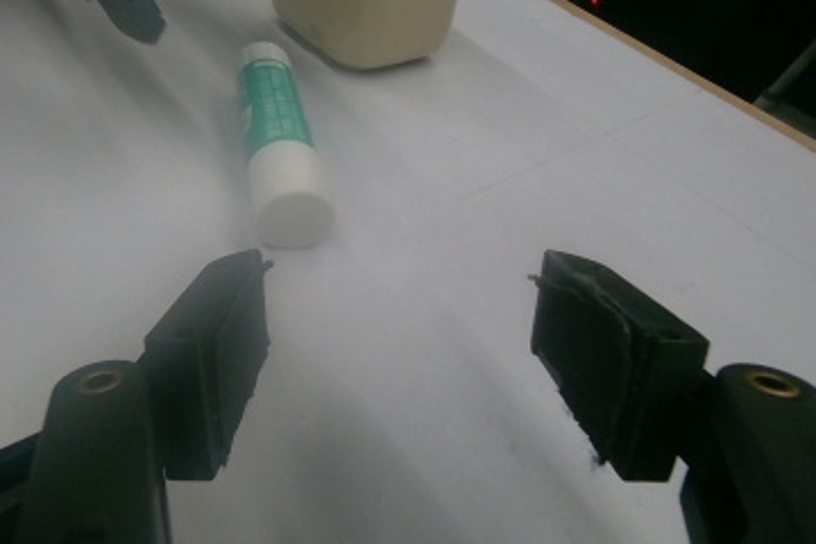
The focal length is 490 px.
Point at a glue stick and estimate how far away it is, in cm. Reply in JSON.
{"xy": [284, 173], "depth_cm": 15.1}
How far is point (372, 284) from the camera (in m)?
0.16
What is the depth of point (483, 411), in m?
0.14
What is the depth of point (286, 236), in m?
0.16
